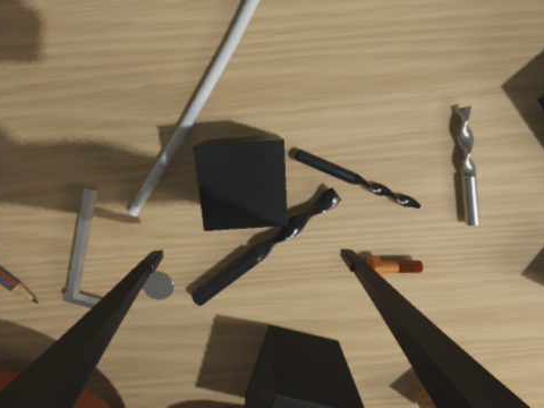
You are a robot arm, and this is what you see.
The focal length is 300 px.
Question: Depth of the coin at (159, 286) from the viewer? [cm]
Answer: 19.0 centimeters

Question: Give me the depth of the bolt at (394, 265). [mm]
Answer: 188 millimeters

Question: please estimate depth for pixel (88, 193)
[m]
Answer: 0.164 meters

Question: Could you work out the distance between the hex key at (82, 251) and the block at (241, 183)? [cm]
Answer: 11.8 centimeters

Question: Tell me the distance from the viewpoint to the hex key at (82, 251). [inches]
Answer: 6.9 inches

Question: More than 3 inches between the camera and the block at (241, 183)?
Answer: yes

